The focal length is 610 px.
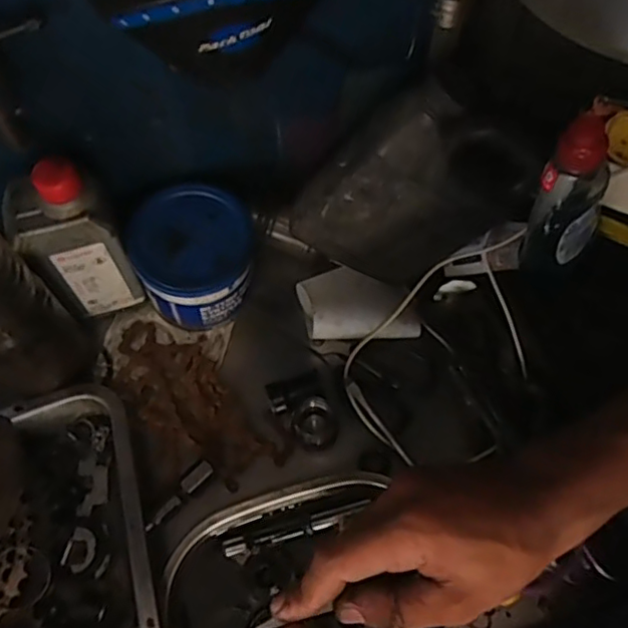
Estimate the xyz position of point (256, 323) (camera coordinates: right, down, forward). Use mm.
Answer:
(-54, 9, 573)

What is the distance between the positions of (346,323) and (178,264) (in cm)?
15.4

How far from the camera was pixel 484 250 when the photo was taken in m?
0.54

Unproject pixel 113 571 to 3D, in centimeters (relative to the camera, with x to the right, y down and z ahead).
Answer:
(-15.4, 19.8, 46.9)

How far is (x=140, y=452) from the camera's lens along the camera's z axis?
20.64 inches

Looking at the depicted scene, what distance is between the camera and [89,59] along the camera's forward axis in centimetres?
40.8

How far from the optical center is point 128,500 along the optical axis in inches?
17.86

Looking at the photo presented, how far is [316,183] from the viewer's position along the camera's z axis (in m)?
0.50

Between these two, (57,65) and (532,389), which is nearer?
(57,65)

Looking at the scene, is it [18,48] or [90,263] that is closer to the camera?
[18,48]

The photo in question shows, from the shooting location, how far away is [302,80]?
481 millimetres

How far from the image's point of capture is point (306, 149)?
0.57m

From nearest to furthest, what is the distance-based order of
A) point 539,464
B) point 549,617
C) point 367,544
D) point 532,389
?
point 367,544 < point 539,464 < point 549,617 < point 532,389

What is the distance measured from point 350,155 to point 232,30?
0.432 feet

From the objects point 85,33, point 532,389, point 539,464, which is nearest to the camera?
point 539,464

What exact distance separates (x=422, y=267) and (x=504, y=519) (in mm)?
281

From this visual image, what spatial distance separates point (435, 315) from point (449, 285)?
0.101 feet

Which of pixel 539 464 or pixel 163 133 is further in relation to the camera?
pixel 163 133

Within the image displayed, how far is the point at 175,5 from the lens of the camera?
343 millimetres

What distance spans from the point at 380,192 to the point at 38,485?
1.153 feet

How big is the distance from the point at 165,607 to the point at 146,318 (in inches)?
9.90

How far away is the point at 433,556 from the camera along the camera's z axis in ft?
0.99

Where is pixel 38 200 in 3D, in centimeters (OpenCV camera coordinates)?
(-20.0, -8.3, 44.3)
